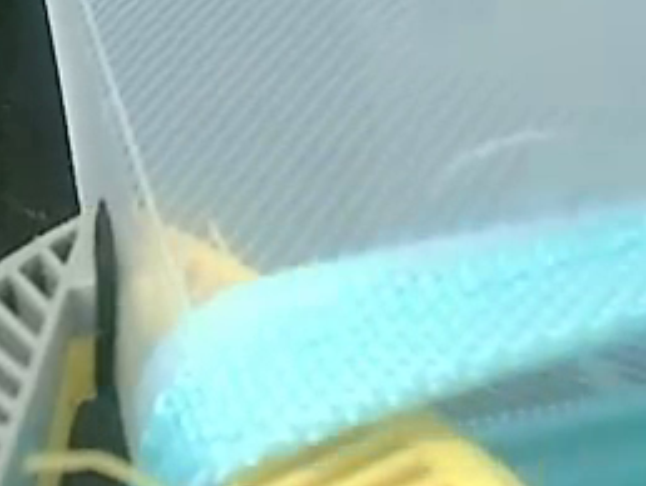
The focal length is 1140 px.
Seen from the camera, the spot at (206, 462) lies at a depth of 0.09 metres.
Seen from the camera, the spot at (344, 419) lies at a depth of 0.09 metres.
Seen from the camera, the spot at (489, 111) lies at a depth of 0.20 metres.
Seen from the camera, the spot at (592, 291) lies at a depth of 0.11 metres.
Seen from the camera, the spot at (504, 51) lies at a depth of 0.20 metres.
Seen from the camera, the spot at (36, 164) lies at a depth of 0.23 metres.
